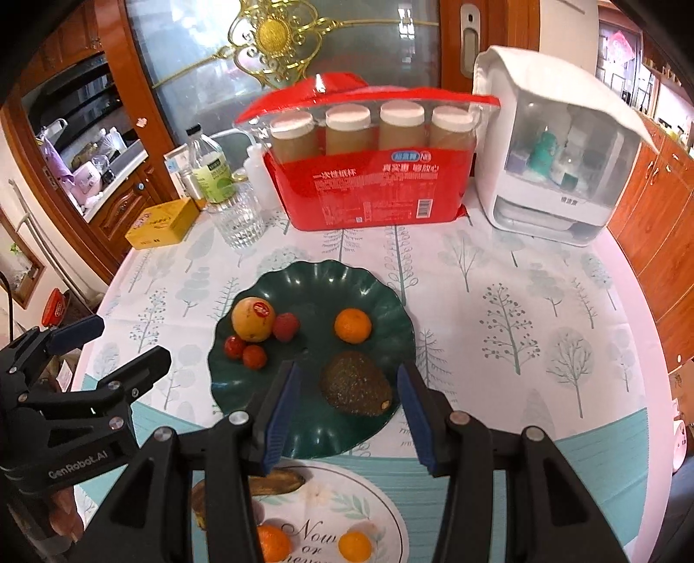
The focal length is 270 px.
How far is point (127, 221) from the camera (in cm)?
103.4
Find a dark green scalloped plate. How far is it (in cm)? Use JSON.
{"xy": [312, 277], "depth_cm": 34.2}
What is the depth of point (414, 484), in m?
0.212
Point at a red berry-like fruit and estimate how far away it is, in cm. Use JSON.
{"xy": [285, 326], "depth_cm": 28.8}
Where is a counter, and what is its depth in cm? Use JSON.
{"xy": [521, 303], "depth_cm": 30.6}
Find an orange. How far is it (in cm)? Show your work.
Position in the image: (352, 326)
Endpoints: (337, 315), (369, 337)
Span in pixels = √((369 - 337)² + (337 - 315)²) = 39 px
True span ≈ 4.2 cm
Distance = focal length · true span / span in pixels = 270 · 4.2 / 39 = 29.1 cm
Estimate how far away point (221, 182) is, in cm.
44.9
